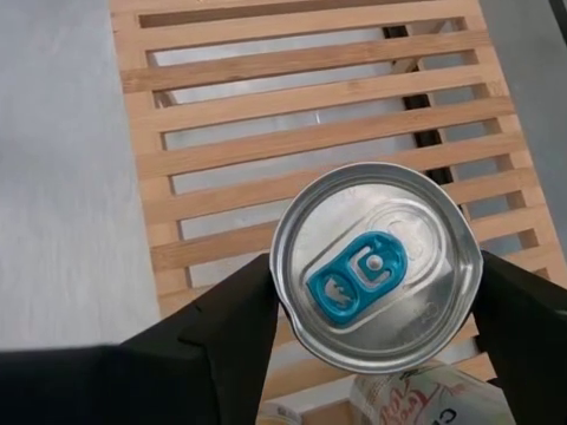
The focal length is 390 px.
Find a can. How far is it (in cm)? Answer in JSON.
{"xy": [376, 257], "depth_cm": 9.5}
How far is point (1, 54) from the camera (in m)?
0.384
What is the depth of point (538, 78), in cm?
147.0
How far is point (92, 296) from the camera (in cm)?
35.7
